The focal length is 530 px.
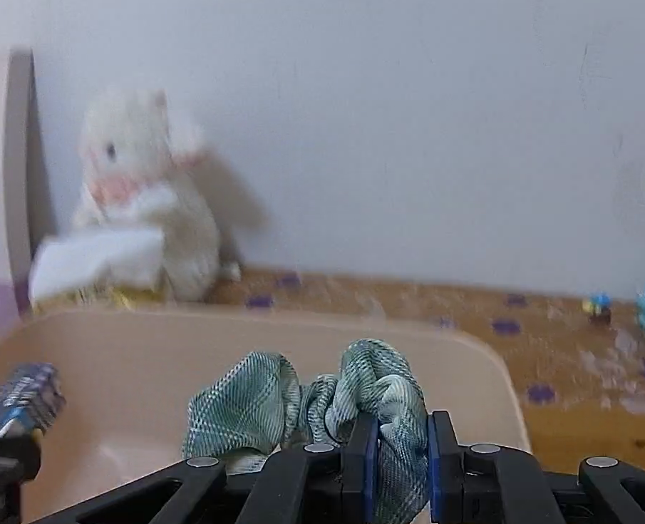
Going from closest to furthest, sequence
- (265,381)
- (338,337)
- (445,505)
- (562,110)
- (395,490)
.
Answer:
(445,505)
(395,490)
(265,381)
(338,337)
(562,110)

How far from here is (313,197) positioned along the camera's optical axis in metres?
0.570

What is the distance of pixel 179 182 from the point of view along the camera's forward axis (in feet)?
1.726

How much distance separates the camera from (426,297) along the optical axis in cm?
54.2

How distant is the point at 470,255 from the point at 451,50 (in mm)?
216

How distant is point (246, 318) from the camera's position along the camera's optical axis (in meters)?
0.294

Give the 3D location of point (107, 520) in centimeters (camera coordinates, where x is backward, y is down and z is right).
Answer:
(-7.3, 4.0, -3.6)

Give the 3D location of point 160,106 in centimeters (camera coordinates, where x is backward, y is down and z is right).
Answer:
(-49.0, -15.2, -16.1)

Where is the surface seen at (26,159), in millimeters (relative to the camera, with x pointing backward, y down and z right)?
(-652, -147, -415)

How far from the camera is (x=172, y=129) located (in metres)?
0.492

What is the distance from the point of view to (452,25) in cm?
46.0

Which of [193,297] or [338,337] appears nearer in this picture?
[338,337]

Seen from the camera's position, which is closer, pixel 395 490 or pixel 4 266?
pixel 395 490

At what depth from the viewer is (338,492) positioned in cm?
9.1

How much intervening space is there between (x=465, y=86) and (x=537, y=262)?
20.1cm

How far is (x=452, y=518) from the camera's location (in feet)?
0.292

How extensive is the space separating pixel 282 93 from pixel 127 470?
383mm

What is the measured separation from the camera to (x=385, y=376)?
0.449 feet

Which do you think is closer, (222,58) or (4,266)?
(222,58)

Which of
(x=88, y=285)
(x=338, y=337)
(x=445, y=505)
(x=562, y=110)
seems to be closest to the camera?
(x=445, y=505)

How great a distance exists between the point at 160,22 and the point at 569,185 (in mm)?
470

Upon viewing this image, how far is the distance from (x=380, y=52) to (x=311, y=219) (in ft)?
0.635

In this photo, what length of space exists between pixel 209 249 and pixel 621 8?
48.2 cm
